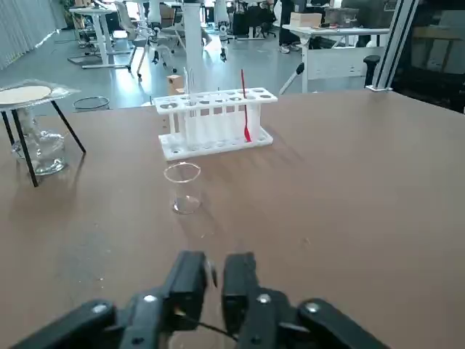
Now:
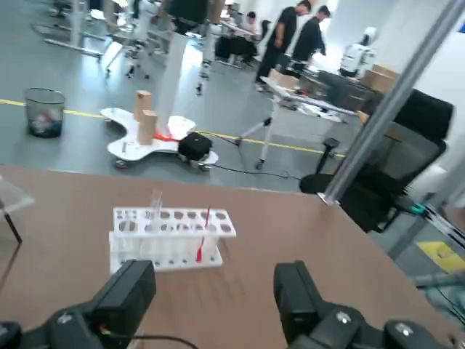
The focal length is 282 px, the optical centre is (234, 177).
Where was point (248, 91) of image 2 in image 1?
[275, 56]
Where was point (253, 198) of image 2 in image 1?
[294, 99]
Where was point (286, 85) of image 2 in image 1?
[310, 24]
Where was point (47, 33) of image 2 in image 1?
[82, 61]
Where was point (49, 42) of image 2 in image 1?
[85, 68]
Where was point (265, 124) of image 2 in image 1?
[299, 72]
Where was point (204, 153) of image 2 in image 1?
hidden
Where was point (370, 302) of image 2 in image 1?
[450, 150]
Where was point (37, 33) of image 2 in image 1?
[75, 64]
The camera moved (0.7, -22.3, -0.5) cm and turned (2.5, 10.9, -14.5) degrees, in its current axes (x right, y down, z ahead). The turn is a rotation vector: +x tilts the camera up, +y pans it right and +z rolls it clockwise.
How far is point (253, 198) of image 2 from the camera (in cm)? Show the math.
Match in image 1: (294, 99)
Lens distortion: small
Without the rotation = (294, 99) rotated by (-2.5, -10.9, 14.5) degrees = (255, 124)
Disparity in y = 124 - 198 = -74 px
Pixels from centre = 124 - 177 = -53 px
Depth = (focal length * move down - pixels from centre * move ahead) / disparity = (282 * (-22.3) - (-53) * (-0.5)) / (-74) = (-6288.6 - 26.5) / (-74) = -6315.1 / (-74) = 85.3 cm
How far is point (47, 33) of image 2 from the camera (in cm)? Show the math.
Match in image 1: (82, 61)
Lens distortion: small
Without the rotation = (82, 61) rotated by (-2.5, -10.9, 14.5) degrees = (47, 17)
Disparity in y = 17 - 33 = -16 px
Pixels from centre = 17 - 177 = -160 px
Depth = (focal length * move down - pixels from centre * move ahead) / disparity = (282 * (-22.3) - (-160) * (-0.5)) / (-16) = (-6288.6 - 80) / (-16) = -6368.6 / (-16) = 398.0 cm
